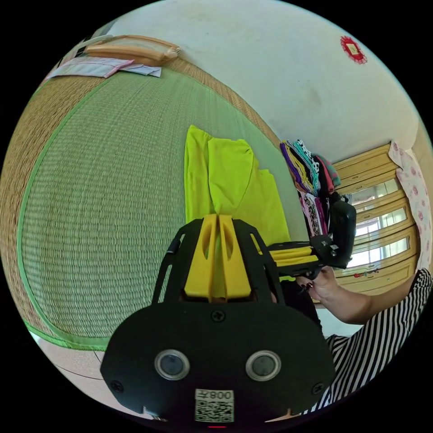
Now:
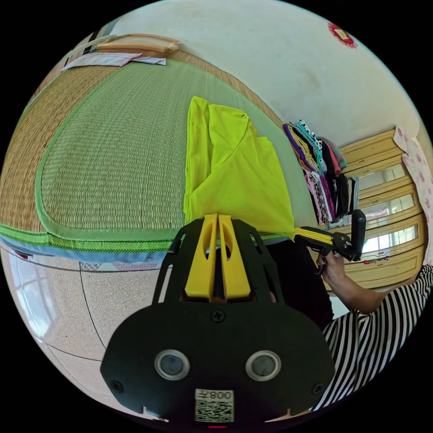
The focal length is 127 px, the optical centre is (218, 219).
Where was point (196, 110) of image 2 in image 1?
[195, 151]
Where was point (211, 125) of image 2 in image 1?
[211, 174]
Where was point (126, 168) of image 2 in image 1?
[115, 261]
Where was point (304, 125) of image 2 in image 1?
[301, 145]
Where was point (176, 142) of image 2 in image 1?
[170, 206]
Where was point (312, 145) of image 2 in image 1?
[309, 168]
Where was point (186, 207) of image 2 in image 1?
hidden
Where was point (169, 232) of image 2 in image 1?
hidden
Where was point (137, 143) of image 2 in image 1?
[121, 218]
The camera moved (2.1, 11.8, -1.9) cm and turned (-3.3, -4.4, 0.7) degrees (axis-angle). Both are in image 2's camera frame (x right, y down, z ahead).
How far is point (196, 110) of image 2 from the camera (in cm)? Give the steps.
Match in image 1: (195, 151)
Lens distortion: too large to triangulate
Depth by eye: about 23.9 cm
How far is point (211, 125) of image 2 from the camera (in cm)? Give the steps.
Match in image 1: (211, 174)
Lens distortion: too large to triangulate
Depth by eye: about 24.4 cm
